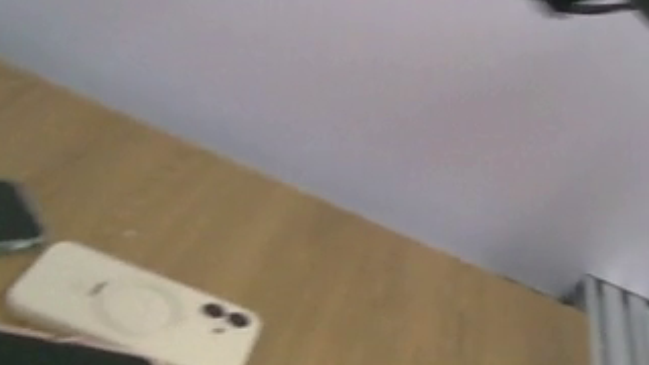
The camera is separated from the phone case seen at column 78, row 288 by 51.3 centimetres.
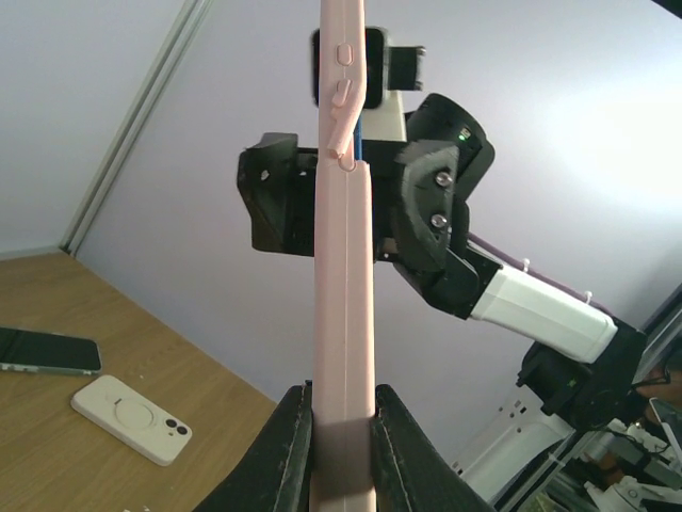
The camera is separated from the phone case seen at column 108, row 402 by 54.2 centimetres.
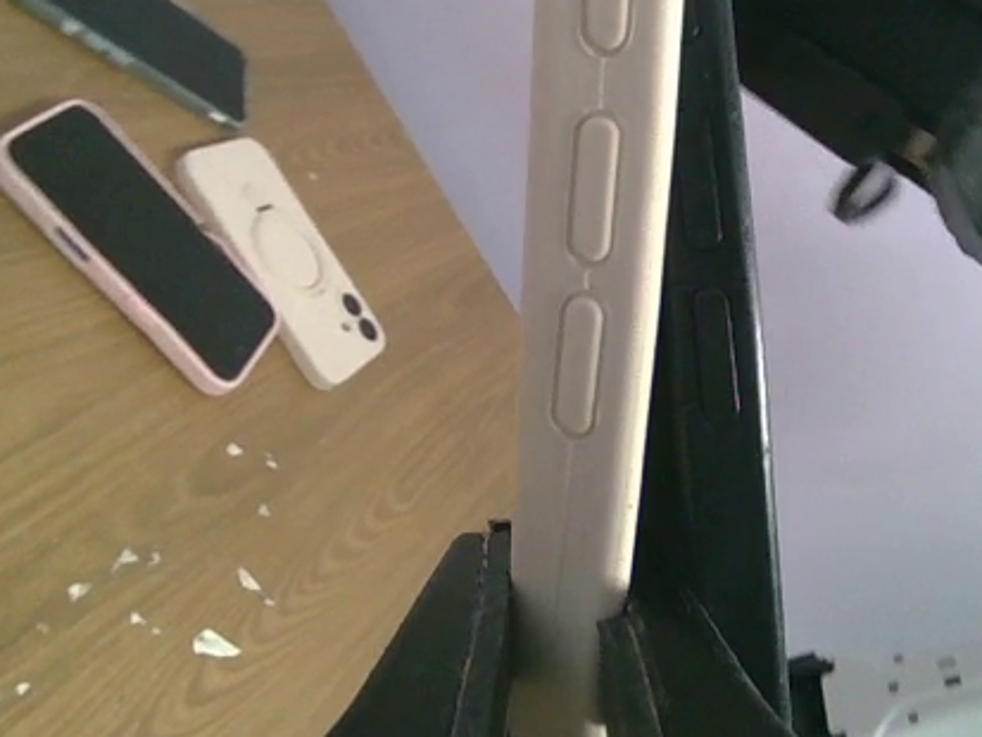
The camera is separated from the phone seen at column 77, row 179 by 42.2 centimetres.
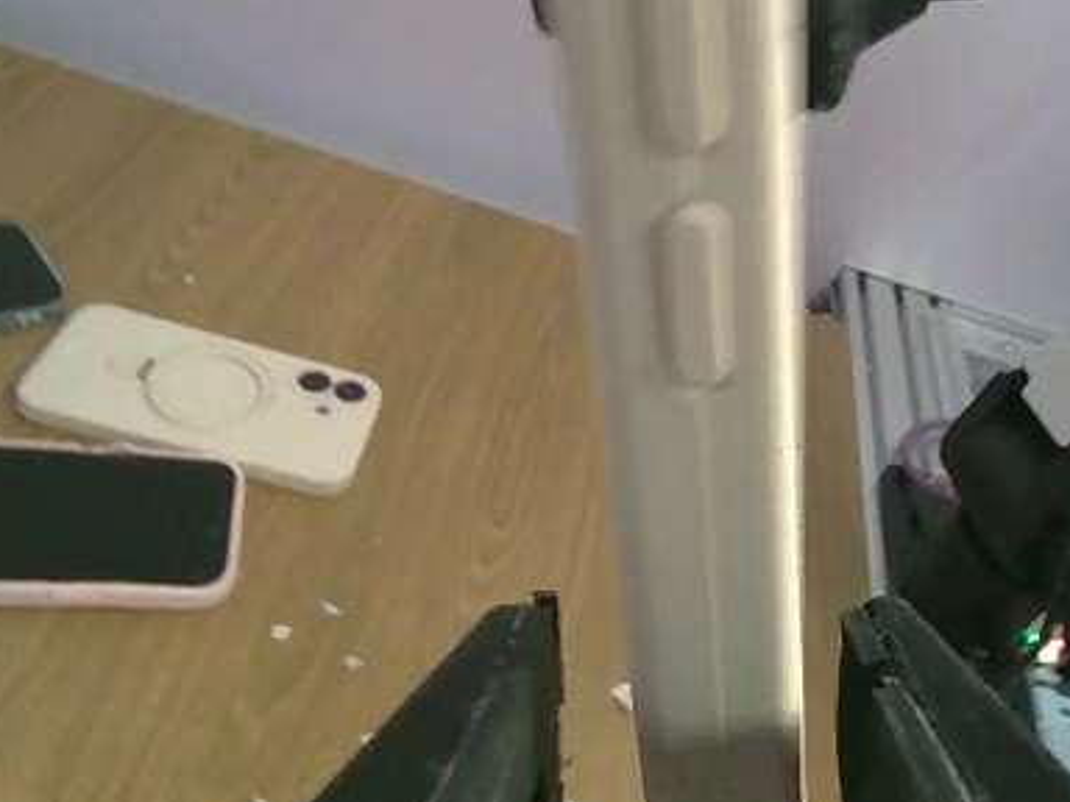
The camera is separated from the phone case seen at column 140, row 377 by 50.5 centimetres.
